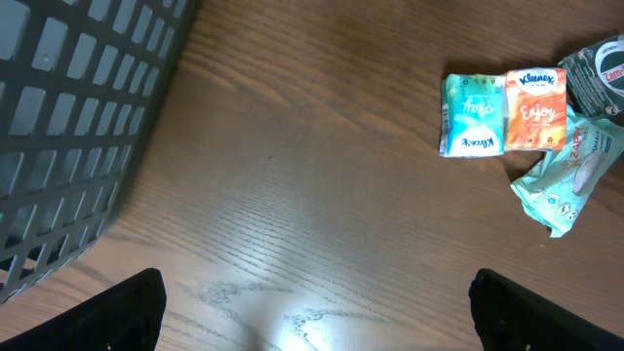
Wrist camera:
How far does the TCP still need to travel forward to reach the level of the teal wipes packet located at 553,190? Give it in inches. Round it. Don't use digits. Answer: seven inches
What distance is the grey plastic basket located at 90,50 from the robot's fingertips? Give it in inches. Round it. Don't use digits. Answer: eight inches
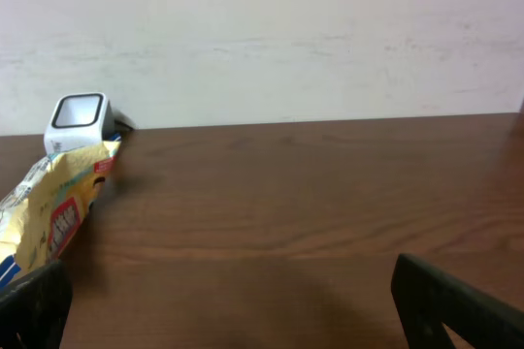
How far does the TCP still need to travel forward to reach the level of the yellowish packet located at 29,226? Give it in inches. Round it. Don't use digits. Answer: five inches
